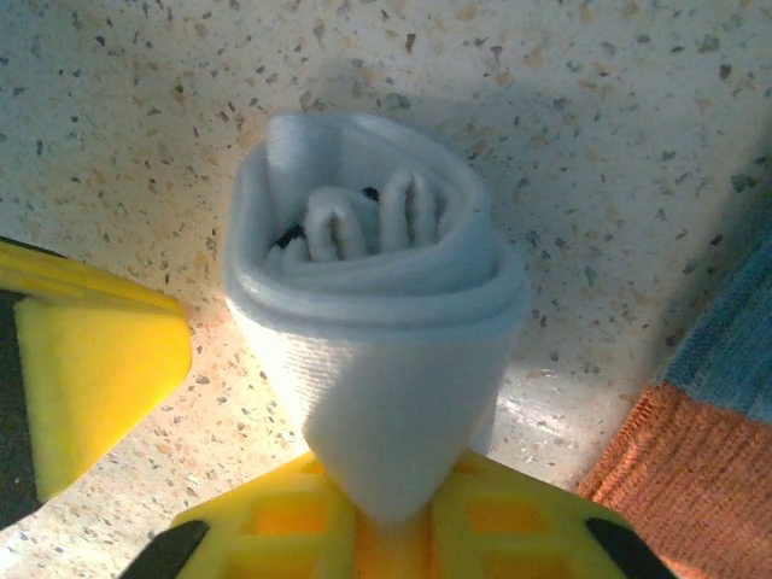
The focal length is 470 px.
> Someone says the orange cuff at [689, 483] is nearer to the camera than the white sock at [373, 351]. Are they right?
1) no 2) yes
1
> In a list sorted by increasing x-coordinate, would an object exactly at the image centre come after or before the orange cuff at [689, 483]?
1) before 2) after
1
> In image terms, which way, left or right, should the gripper shift to go from the white sock at [373, 351] over to the orange cuff at [689, 483]?
1) left 2) right
2
> If you rotated this photo by 180 degrees, would the white sock at [373, 351] be the lower of the two, compared with the orange cuff at [689, 483]?
1) yes 2) no
1
